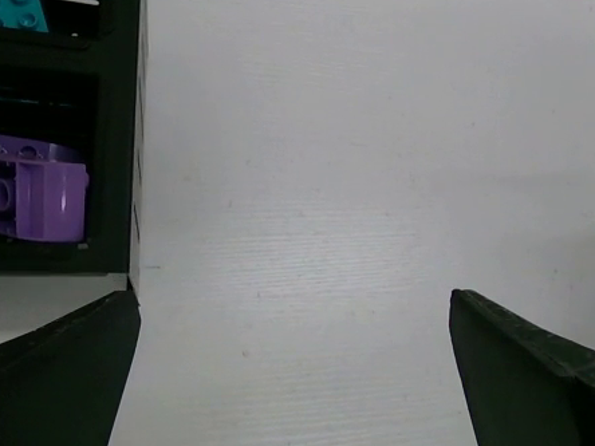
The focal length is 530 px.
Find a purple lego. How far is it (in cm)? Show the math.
Location: (31, 200)
Edge pixels: (27, 239), (33, 160)
Size in the image = √((33 − 27)² + (239 − 160)²) = 79 px
True size ≈ 3.1 cm
Distance from the camera = focal length × true size ÷ size in the image = 530 × 3.1 ÷ 79 = 20.8 cm
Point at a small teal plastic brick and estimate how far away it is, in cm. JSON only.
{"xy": [14, 8], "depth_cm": 27.7}
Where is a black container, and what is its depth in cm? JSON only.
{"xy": [67, 82], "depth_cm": 22.7}
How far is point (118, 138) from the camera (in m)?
0.220
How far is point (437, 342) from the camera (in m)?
0.387
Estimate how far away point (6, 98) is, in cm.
23.6
